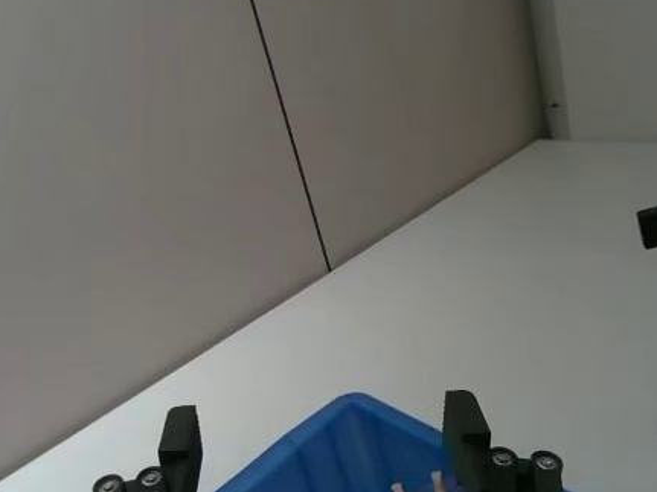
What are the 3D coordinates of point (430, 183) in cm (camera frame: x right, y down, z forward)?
(12.5, -7.8, 75.2)

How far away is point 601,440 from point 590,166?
463 millimetres

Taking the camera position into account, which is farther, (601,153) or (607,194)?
(601,153)

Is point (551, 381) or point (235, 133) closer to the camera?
point (551, 381)

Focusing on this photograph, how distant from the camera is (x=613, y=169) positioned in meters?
0.724

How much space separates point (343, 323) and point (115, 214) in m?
0.225

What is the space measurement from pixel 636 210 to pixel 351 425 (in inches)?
16.83

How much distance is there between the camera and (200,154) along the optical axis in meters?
0.541

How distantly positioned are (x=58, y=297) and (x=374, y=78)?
398 millimetres

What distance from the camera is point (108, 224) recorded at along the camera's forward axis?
19.51 inches

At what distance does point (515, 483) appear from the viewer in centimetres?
15.4

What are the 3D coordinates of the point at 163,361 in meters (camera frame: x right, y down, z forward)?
(-0.152, 0.107, 0.550)

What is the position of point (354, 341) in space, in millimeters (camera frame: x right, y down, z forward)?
(21, 82, 524)

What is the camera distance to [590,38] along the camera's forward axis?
0.767m

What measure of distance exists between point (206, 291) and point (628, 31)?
0.588m

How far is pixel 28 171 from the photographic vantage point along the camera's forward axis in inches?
17.55

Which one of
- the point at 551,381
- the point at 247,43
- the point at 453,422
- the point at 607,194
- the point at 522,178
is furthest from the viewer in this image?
the point at 522,178

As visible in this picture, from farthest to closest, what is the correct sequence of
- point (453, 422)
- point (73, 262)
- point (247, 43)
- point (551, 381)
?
point (247, 43)
point (73, 262)
point (551, 381)
point (453, 422)

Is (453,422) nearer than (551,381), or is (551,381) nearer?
(453,422)

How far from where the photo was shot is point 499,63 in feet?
2.610

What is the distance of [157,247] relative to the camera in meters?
0.528

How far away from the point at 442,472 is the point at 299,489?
77 millimetres

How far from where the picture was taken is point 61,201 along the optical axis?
467mm
